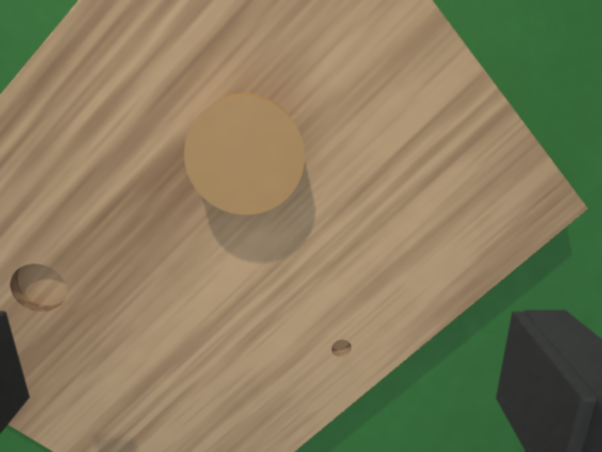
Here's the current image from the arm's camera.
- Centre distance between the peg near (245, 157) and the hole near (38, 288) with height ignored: 8 centimetres
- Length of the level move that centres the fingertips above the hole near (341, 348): 4 centimetres
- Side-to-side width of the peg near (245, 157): 3 centimetres
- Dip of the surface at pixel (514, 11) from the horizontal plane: 0°
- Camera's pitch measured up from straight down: 20°
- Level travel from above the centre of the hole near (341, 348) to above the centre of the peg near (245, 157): 7 centimetres
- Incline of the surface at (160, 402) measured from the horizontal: 0°
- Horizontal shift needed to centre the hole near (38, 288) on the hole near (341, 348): 10 centimetres
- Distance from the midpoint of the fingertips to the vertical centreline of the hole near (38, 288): 7 centimetres
